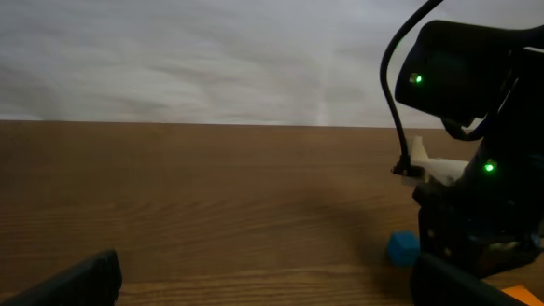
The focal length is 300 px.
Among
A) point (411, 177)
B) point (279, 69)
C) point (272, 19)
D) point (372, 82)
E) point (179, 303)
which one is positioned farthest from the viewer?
point (372, 82)

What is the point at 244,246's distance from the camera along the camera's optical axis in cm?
34.1

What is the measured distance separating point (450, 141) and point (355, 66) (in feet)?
0.921

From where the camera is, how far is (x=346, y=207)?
42.9cm

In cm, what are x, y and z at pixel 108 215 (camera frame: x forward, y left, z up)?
(36.0, 20.0, -7.6)

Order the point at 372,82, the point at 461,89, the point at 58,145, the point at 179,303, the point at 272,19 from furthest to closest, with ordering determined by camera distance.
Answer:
the point at 372,82, the point at 272,19, the point at 58,145, the point at 179,303, the point at 461,89

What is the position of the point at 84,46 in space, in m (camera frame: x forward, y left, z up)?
(0.516, 0.327, 0.186)

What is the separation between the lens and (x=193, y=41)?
551 mm

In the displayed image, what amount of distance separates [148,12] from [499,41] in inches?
19.89

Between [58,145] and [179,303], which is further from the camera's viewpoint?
[58,145]

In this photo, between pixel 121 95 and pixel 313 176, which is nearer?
pixel 313 176

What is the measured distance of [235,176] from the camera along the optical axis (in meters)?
0.467

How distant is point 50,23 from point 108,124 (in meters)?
0.188

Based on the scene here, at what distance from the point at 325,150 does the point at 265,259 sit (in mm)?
300

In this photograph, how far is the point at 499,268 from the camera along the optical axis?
22.0cm

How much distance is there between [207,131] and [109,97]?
0.195 m

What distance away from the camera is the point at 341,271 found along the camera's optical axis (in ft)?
1.066

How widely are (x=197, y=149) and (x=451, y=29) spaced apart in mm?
413

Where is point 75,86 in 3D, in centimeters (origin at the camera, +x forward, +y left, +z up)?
(54.5, 36.3, 12.3)

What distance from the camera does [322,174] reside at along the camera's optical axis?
0.499 meters

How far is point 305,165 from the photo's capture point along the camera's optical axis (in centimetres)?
52.2

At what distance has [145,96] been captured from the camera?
0.581 meters

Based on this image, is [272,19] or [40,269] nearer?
[40,269]
